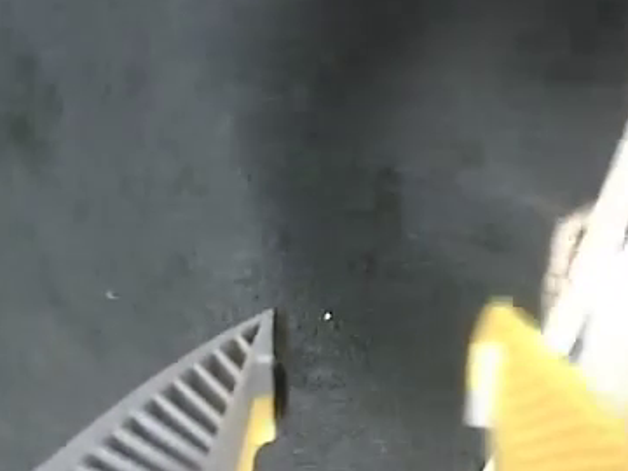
The difference in camera distance, the spot at pixel (555, 98) minus the spot at pixel (525, 370), is 1.8 inches.
Measured point to point, the spot at pixel (37, 229) and the spot at pixel (525, 370) are 4.7 inches apart.
The range from the camera to the spot at pixel (334, 271) is 7.1 inches.
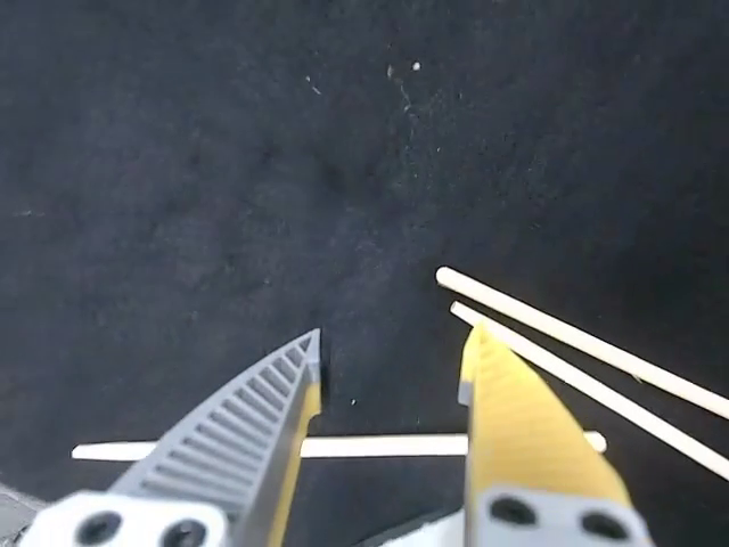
The difference in camera distance, the spot at pixel (104, 185) minus the spot at pixel (148, 488), is 3.9 inches.
Measured point to point, the spot at pixel (445, 145) and the spot at pixel (154, 45) are 3.8 inches apart.
The range from the camera to the spot at pixel (306, 47) is 6.3 inches.
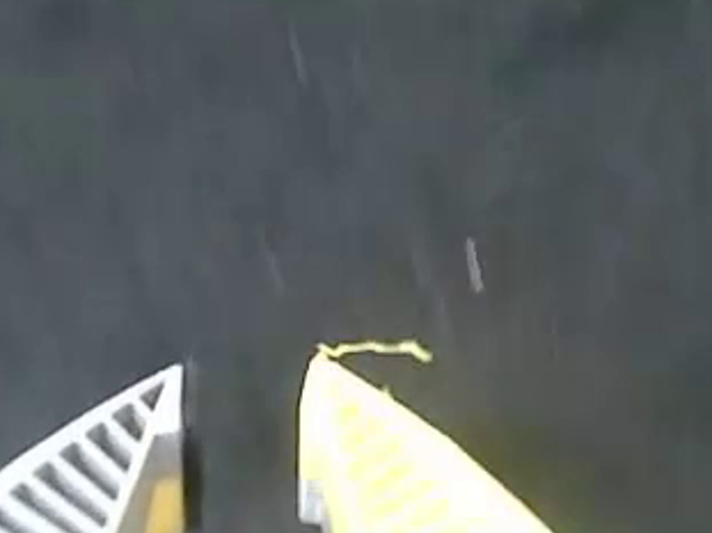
Measured point to point, the spot at pixel (271, 275) and the spot at pixel (257, 353) are 0.5 inches apart.
The range from the camera to the spot at pixel (520, 165) is 6.8 inches.
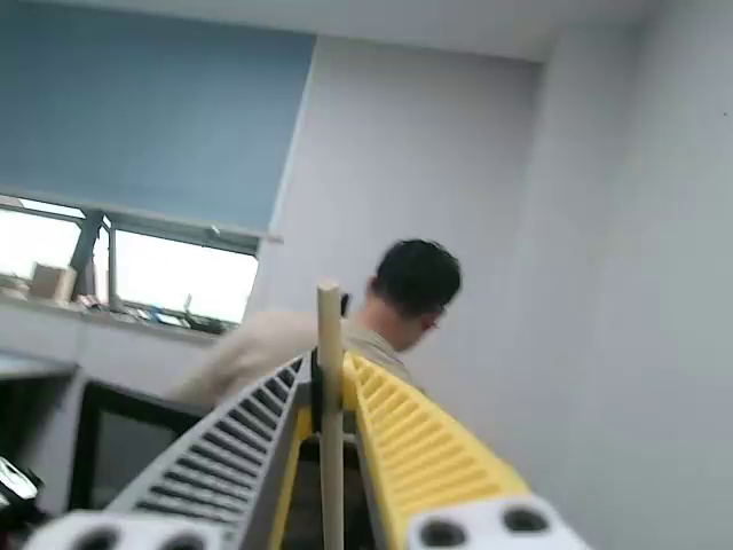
Measured point to point, the spot at pixel (463, 160) and the spot at pixel (556, 350) are 32.1 inches apart.
The range from the camera to the spot at pixel (463, 160) is 80.7 inches.
